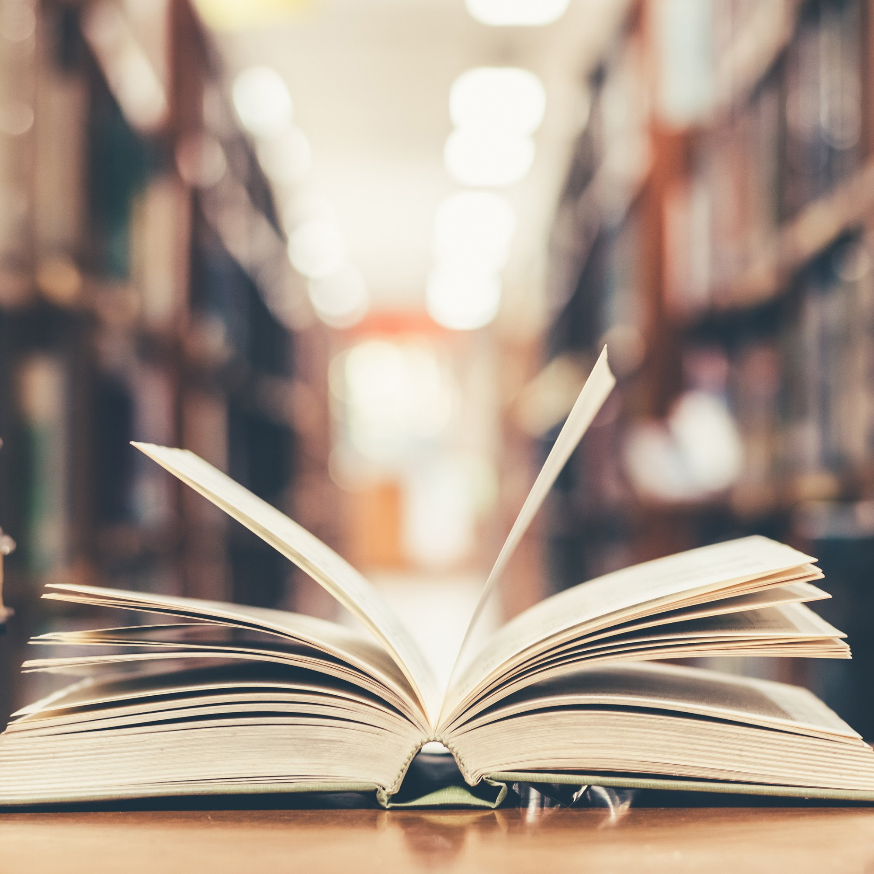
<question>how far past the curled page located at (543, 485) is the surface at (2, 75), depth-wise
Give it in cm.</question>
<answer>18.4 cm.</answer>
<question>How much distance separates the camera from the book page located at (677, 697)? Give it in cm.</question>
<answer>46.1 cm.</answer>
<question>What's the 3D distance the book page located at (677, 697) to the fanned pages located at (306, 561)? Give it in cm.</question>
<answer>14.0 cm.</answer>
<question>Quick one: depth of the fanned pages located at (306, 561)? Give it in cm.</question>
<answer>45.5 cm.</answer>
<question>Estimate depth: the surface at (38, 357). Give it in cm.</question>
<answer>68.0 cm.</answer>
